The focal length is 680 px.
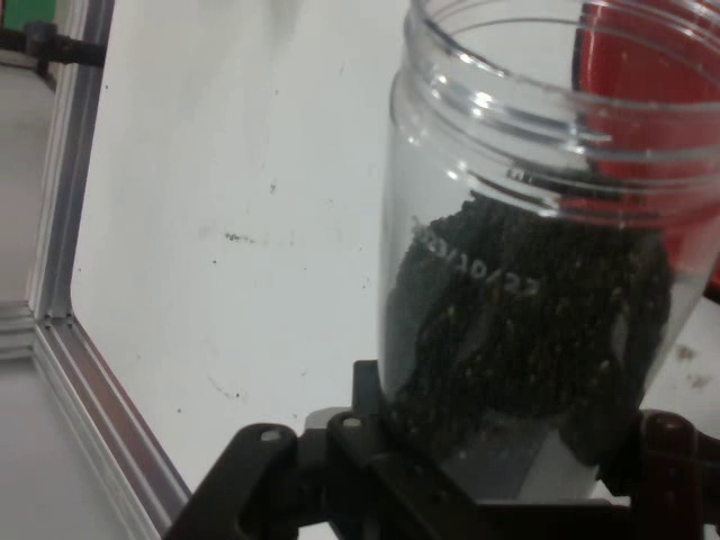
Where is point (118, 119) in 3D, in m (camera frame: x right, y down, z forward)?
(-0.224, -0.140, 0.636)

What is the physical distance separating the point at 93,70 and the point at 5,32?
0.158 m

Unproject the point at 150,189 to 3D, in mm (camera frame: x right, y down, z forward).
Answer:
(-182, -70, 592)

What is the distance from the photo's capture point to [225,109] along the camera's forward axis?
0.496 m

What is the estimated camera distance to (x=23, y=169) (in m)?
1.598

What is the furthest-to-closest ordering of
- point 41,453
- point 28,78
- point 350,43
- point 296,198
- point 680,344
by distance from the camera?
point 28,78, point 41,453, point 296,198, point 350,43, point 680,344

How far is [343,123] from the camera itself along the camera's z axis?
399 mm

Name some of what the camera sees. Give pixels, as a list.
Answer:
- red bowl [658, 68]
- jar [529, 259]

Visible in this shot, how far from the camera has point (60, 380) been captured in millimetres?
886

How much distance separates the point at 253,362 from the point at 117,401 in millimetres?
450

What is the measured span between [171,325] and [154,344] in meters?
0.038

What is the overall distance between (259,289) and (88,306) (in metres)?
0.319

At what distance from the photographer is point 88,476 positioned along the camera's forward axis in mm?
798

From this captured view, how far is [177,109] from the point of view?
550 millimetres

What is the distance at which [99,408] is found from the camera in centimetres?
83.6

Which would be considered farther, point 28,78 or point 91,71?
point 28,78

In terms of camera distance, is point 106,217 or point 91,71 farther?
point 91,71

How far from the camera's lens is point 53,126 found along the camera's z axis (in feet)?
2.925
